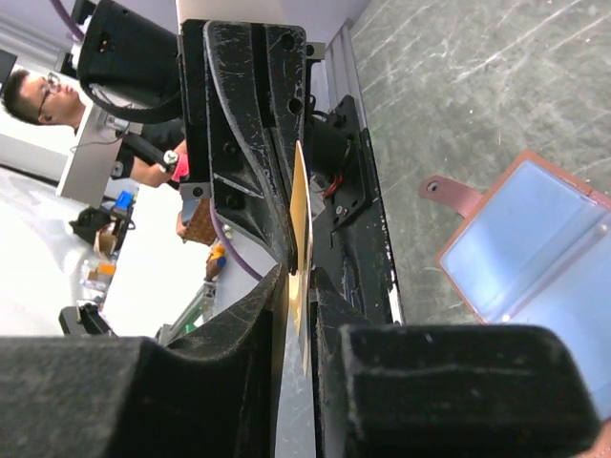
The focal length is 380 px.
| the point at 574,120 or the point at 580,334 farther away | point at 574,120 |
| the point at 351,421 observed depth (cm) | 3.0 |
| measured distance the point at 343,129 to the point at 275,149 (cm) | 32.7 |
